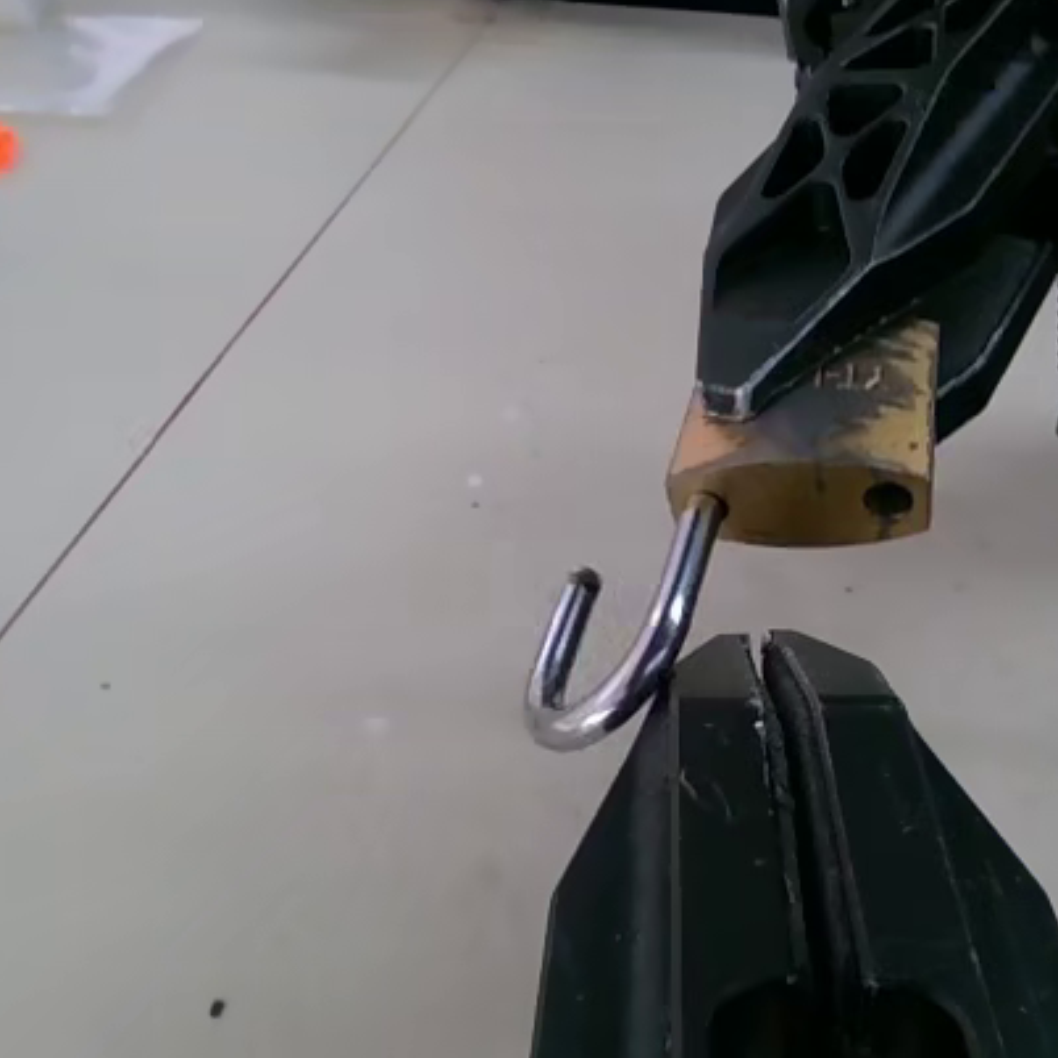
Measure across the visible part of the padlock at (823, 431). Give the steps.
Actual size ≈ 2.4 cm
Endpoints: (680, 431), (932, 431)
Apparent size = 932 - 680 = 252 px
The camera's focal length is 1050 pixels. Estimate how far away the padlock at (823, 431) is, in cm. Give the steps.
Distance = focal length · actual size / apparent size = 1050 · 2.4 / 252 = 10.0 cm
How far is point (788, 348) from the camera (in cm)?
9.9
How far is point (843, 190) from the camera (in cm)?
10.3
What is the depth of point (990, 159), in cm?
11.0
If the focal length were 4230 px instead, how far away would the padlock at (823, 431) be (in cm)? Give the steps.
Distance = focal length · actual size / apparent size = 4230 · 2.4 / 252 = 40.3 cm
